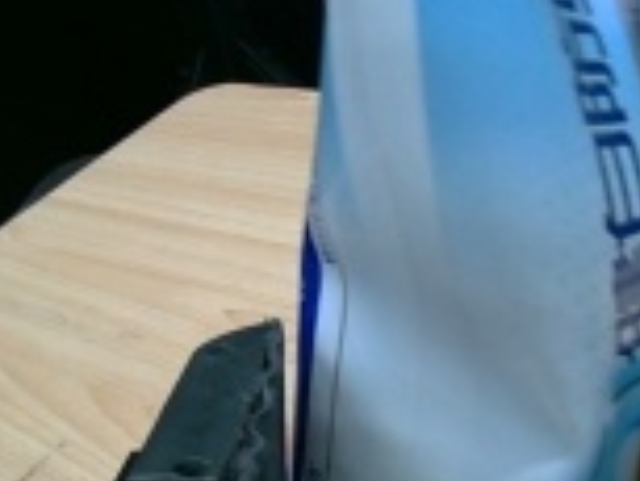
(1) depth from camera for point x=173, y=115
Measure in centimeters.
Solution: 53.3cm
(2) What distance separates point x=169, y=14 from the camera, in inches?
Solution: 65.0in
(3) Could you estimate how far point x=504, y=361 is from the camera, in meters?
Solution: 0.072m
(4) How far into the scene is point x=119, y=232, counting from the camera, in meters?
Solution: 0.430m
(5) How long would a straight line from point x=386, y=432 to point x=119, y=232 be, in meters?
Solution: 0.367m
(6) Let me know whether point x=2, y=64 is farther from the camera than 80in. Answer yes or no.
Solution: no
